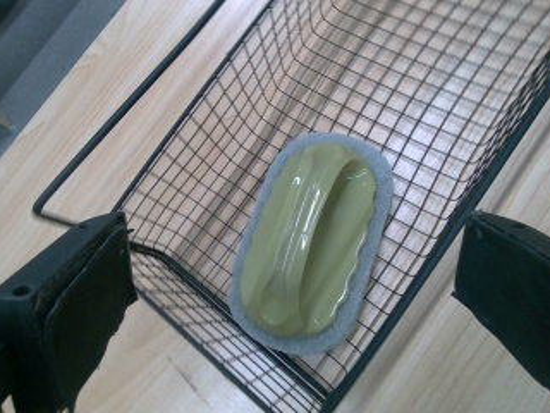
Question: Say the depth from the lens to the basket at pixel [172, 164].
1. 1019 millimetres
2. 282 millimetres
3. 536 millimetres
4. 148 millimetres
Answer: 2

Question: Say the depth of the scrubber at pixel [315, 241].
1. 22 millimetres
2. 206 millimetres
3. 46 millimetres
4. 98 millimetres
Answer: 2

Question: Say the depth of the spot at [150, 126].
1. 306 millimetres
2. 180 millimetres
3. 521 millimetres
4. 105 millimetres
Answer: 1

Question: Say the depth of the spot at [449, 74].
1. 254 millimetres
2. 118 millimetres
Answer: 1

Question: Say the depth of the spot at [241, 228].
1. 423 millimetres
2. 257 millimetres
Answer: 2

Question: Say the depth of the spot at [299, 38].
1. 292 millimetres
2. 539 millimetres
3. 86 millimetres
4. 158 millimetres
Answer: 1

